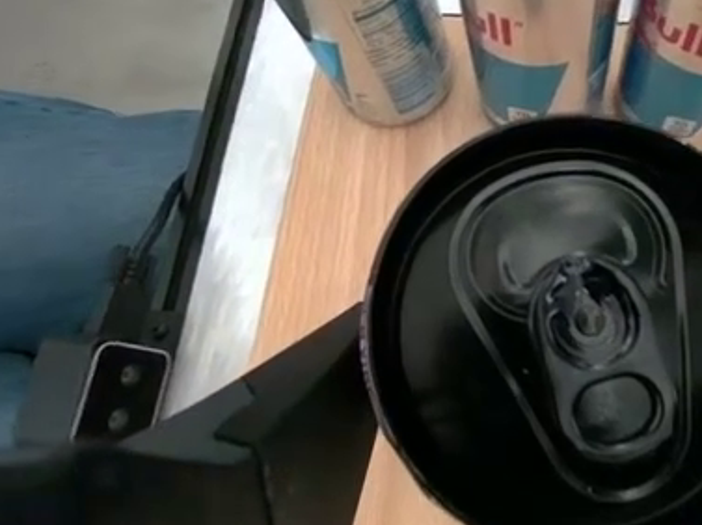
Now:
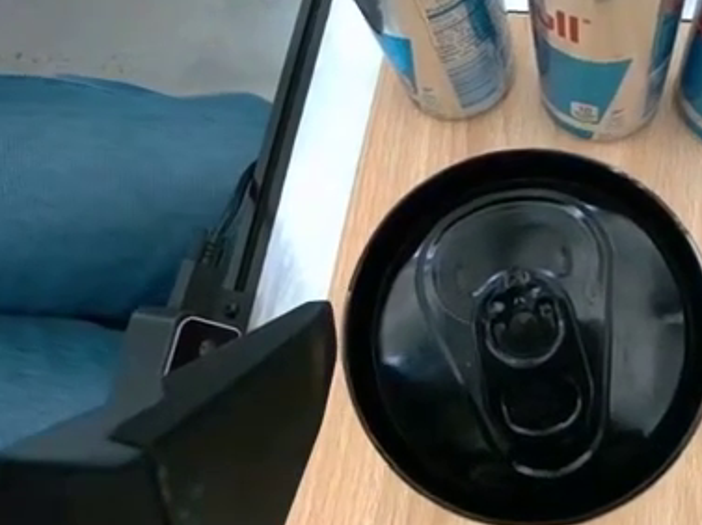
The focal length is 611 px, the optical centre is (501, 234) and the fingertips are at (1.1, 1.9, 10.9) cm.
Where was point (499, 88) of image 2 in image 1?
[437, 93]
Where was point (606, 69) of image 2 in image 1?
[542, 73]
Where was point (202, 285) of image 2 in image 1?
[124, 307]
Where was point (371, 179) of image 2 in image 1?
[304, 190]
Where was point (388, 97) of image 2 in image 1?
[321, 105]
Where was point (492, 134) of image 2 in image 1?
[432, 141]
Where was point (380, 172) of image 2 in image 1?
[314, 182]
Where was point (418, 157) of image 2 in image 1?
[353, 166]
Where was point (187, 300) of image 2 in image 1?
[105, 325]
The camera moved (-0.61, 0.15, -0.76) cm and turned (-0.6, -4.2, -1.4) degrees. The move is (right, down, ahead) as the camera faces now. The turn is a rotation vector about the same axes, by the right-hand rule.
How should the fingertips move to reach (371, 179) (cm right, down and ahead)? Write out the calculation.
In image 1: (304, 190)
Lens distortion: small
With the camera's turn undone = (304, 190) rotated by (0.6, 4.2, 1.4) degrees = (353, 180)
Disparity in x = 353 - 371 = -18 px
Pixels from centre = 353 - 501 = -148 px
Depth = (focal length * move right - pixels from centre * move ahead) / disparity = (611 * (-0.61) - (-148) * (-0.76)) / (-18) = (-372.71 - 112.48) / (-18) = -485.19 / (-18) = 27.0 cm
Right of the camera = (x - centre x) * depth / focal length = (371 - 501) * 27.0 / 611 = -5.7 cm
Down from the camera = (y - centre y) * depth / focal length = (179 - 234) * 27.0 / 611 = -2.4 cm
From the fingertips = (right, down, depth) - fingertips = (-5.7, -2.4, 27.0) - (1.1, 1.9, 10.9) = (-6.8, -4.3, 16.1) cm
Between the fingers? no
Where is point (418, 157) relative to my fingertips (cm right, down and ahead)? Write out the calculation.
In image 1: (353, 166)
Lens distortion: small
With the camera's turn undone = (353, 166) rotated by (0.6, 4.2, 1.4) degrees = (401, 158)
Disparity in x = 401 - 418 = -17 px
Pixels from centre = 401 - 501 = -100 px
Depth = (focal length * move right - pixels from centre * move ahead) / disparity = (611 * (-0.61) - (-100) * (-0.76)) / (-17) = (-372.71 - 76) / (-17) = -448.71 / (-17) = 26.4 cm
Right of the camera = (x - centre x) * depth / focal length = (418 - 501) * 26.4 / 611 = -3.6 cm
Down from the camera = (y - centre y) * depth / focal length = (157 - 234) * 26.4 / 611 = -3.3 cm
From the fingertips = (right, down, depth) - fingertips = (-3.6, -3.3, 26.4) - (1.1, 1.9, 10.9) = (-4.7, -5.2, 15.5) cm
Between the fingers? no
